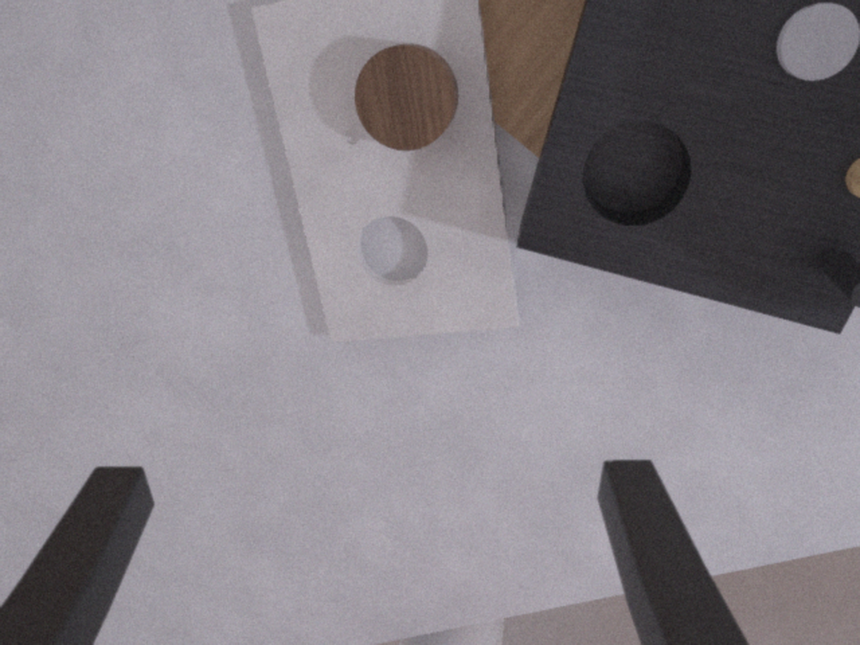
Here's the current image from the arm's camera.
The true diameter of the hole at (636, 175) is 5.2 centimeters.
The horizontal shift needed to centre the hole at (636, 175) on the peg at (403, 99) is 12.5 centimeters.
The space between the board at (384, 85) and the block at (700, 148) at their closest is 0.8 centimeters.
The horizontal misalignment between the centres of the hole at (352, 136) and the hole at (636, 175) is 15.6 centimeters.
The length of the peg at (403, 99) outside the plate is 1.9 centimeters.
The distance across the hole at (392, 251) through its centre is 4.5 centimeters.
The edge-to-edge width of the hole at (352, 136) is 0.9 centimeters.
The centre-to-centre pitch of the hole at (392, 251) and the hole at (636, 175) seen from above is 14.7 centimeters.
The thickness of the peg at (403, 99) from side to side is 5.4 centimeters.
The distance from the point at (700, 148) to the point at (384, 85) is 16.3 centimeters.
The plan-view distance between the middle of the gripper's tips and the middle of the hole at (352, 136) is 8.7 centimeters.
